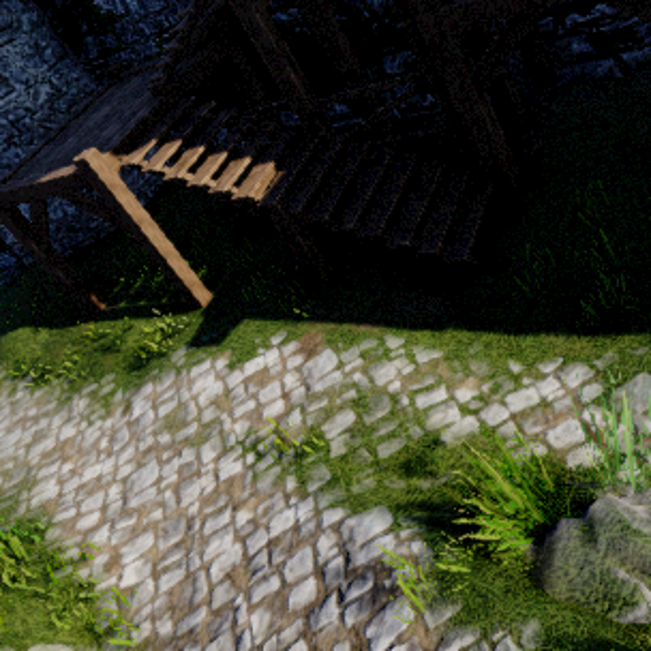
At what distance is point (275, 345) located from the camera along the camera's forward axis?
9.84 metres

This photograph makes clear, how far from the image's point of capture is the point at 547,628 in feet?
15.9

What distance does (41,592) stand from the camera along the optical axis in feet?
26.7

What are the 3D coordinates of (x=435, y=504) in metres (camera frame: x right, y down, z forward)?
(1.04, 1.60, 6.79)

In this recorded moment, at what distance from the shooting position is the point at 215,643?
271 inches

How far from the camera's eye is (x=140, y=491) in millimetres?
9312

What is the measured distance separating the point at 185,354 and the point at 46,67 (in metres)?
8.07

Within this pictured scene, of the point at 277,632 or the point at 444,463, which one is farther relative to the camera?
the point at 444,463

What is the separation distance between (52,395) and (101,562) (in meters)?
4.75

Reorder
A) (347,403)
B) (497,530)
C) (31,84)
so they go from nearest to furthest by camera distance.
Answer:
(497,530) → (347,403) → (31,84)

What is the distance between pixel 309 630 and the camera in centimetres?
621

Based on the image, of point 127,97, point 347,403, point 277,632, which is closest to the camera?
point 277,632

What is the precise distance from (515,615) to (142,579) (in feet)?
15.3

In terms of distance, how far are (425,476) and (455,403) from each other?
0.92 meters

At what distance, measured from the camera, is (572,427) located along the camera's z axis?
6746 millimetres

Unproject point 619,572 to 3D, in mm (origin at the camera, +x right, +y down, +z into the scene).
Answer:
(1957, 1586, 4880)

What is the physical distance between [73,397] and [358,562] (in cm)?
739

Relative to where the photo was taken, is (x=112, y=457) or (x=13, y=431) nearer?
(x=112, y=457)

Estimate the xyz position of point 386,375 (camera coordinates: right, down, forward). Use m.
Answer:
(0.73, 0.53, 8.40)

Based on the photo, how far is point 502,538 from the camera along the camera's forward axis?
5791 millimetres

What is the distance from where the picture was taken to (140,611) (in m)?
7.92

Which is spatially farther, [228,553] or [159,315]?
[159,315]

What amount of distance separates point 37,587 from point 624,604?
21.4 feet
